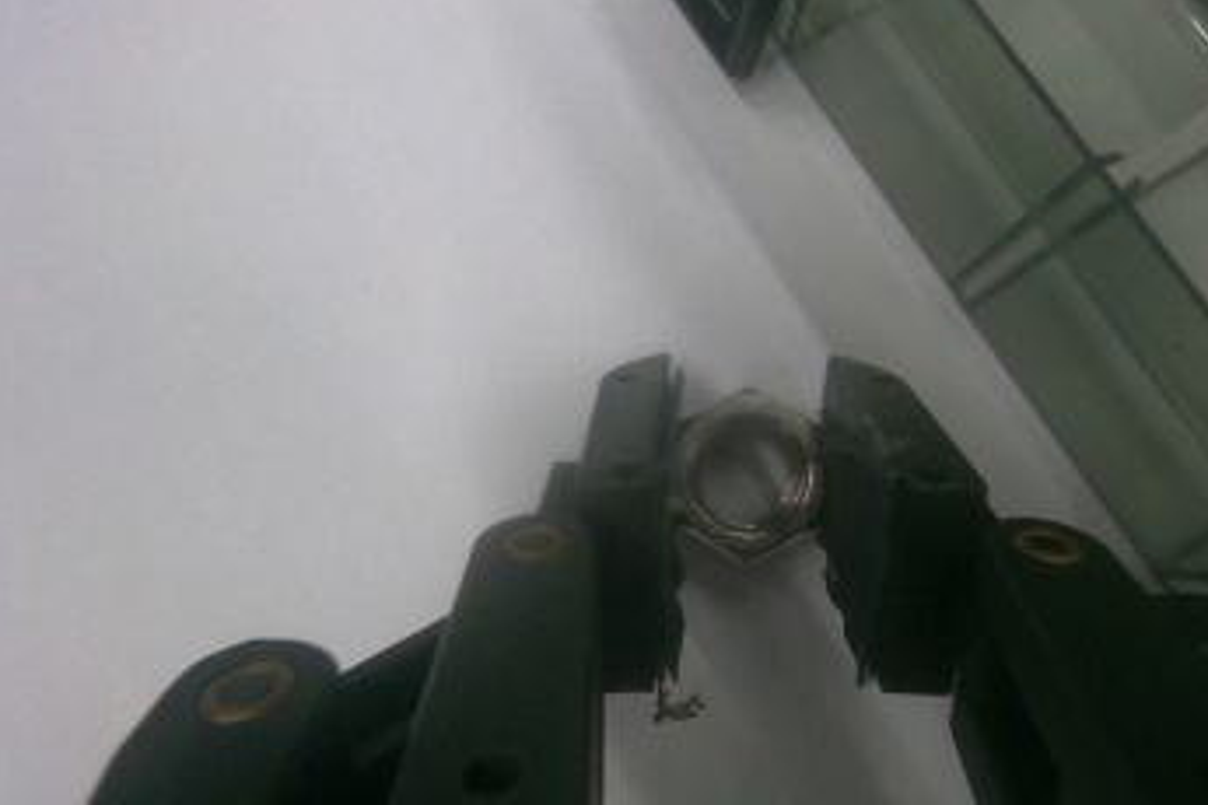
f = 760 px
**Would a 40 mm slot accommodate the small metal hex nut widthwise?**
yep

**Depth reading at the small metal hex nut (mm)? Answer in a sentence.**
I'd estimate 93 mm.

